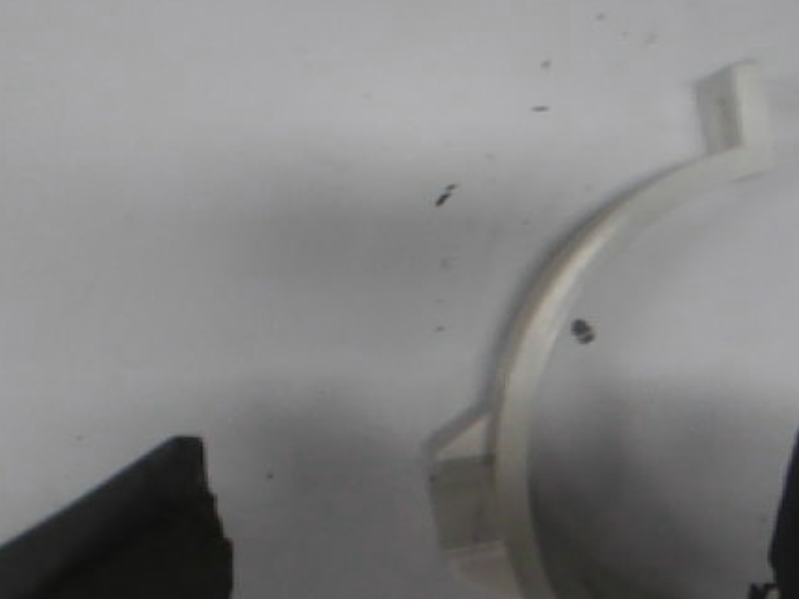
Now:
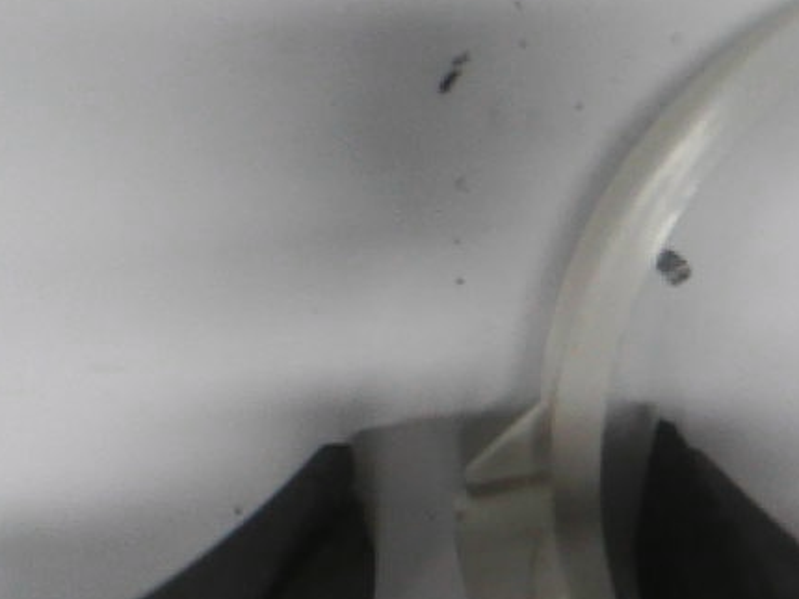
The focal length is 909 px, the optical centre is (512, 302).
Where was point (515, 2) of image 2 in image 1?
[489, 156]
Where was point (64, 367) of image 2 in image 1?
[166, 369]
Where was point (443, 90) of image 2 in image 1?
[438, 205]
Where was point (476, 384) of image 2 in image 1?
[446, 401]
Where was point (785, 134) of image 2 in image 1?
[656, 251]
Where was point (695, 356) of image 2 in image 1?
[593, 392]
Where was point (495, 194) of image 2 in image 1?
[468, 274]
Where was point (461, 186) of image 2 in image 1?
[446, 268]
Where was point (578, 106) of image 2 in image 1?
[525, 223]
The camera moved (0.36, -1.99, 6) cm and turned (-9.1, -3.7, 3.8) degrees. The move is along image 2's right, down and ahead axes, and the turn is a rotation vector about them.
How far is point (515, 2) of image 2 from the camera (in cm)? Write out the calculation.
Same point in image 1: (489, 156)
Lens distortion: small
Without the rotation = (489, 156) rotated by (9.1, 3.7, -3.8) degrees = (533, 3)
Parallax in x = 533 − 515 = 18 px
Pixels from centre = 533 − 512 = 21 px
Depth = (focal length × move right − pixels from centre × move ahead) / parallax = (909 × 0.36 − 21 × 6) / 18 = (327.24 − 126) / 18 = 201.24 / 18 = 11.2 cm
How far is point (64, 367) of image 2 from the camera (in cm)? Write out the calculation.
Same point in image 1: (166, 369)
Lens distortion: small
Without the rotation = (166, 369) rotated by (9.1, 3.7, -3.8) degrees = (232, 245)
Parallax in x = 232 − 64 = 168 px
Pixels from centre = 232 − 512 = -280 px
Depth = (focal length × move right − pixels from centre × move ahead) / parallax = (909 × 0.36 − (-280) × 6) / 168 = (327.24 − (-1680)) / 168 = 2007.24 / 168 = 11.9 cm
